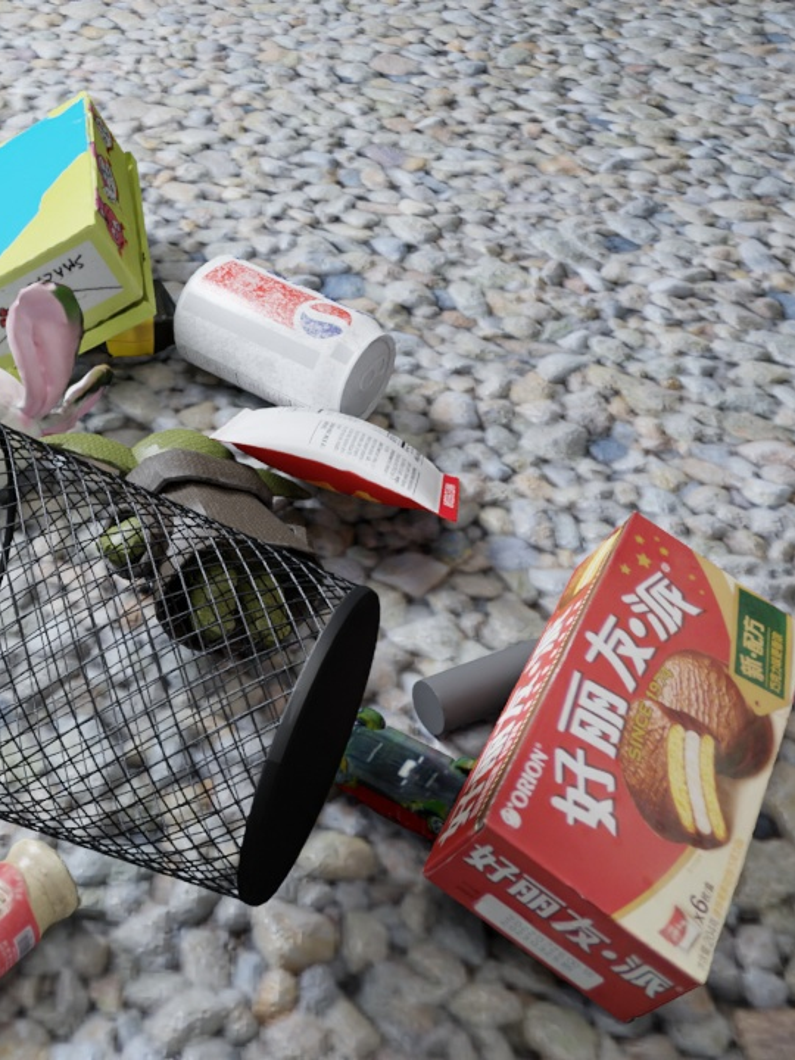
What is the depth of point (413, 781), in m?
0.641
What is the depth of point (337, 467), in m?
0.784
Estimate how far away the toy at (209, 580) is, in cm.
75.0
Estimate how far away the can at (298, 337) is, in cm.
89.7
